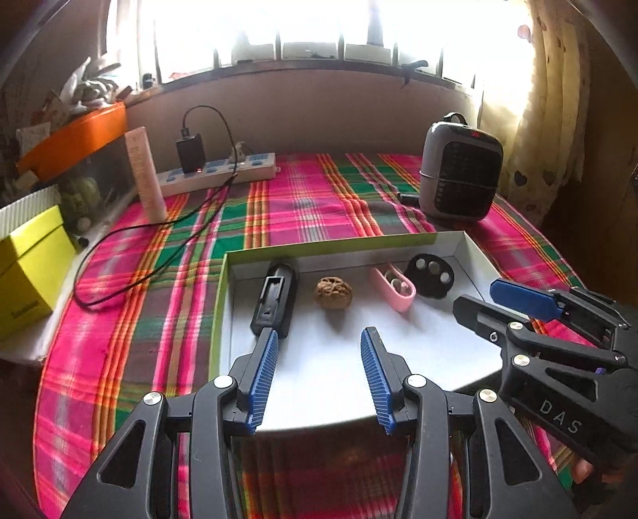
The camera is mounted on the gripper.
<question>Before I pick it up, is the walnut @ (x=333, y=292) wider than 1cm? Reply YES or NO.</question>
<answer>YES</answer>
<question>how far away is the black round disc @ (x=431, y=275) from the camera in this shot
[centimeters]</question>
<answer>Depth: 20.4cm.</answer>
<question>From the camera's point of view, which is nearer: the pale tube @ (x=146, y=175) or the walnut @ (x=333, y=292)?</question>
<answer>It looks like the walnut is nearer.</answer>
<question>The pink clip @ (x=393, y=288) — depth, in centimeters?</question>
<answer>Depth: 19.6cm.</answer>
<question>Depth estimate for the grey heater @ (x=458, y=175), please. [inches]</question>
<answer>Approximately 10.0in.</answer>
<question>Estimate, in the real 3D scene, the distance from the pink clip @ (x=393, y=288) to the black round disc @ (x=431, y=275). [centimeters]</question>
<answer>I'd say 4.1cm.</answer>
